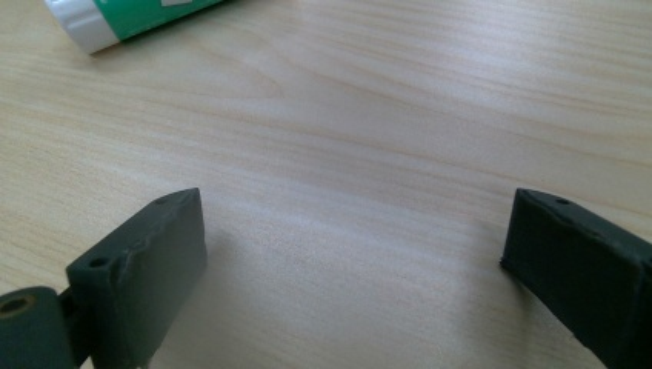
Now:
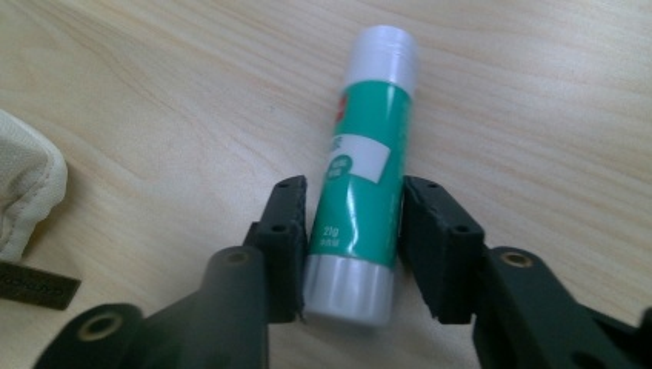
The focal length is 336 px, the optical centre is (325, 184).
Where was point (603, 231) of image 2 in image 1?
[375, 16]
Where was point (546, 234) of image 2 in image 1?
[333, 23]
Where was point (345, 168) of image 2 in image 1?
out of view
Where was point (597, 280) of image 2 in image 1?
[369, 43]
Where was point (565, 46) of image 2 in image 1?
out of view
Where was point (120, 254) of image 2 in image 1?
out of view
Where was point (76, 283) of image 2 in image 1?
out of view
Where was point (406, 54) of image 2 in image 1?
out of view
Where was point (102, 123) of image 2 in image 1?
out of view
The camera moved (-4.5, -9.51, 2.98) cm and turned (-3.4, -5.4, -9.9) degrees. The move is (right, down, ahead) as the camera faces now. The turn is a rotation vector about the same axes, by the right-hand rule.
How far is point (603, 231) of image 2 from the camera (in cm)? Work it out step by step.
Match in image 1: (375, 16)
Lens distortion: small
With the camera's turn undone = (375, 16) rotated by (3.4, 5.4, 9.9) degrees = (442, 1)
Parallax in y = 1 − 231 = -230 px
Pixels from centre = 1 − 184 = -183 px
Depth = (focal length × move down − pixels from centre × move ahead) ÷ parallax = (336 × (-9.51) − (-183) × 2.98) ÷ (-230) = (-3195.36 − (-545.34)) ÷ (-230) = -2650.02 ÷ (-230) = 11.5 cm
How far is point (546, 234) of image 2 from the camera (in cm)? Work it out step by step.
Match in image 1: (333, 23)
Lens distortion: small
With the camera's turn undone = (333, 23) rotated by (3.4, 5.4, 9.9) degrees = (396, 3)
Parallax in y = 3 − 234 = -231 px
Pixels from centre = 3 − 184 = -181 px
Depth = (focal length × move down − pixels from centre × move ahead) ÷ parallax = (336 × (-9.51) − (-181) × 2.98) ÷ (-231) = (-3195.36 − (-539.38)) ÷ (-231) = -2655.98 ÷ (-231) = 11.5 cm
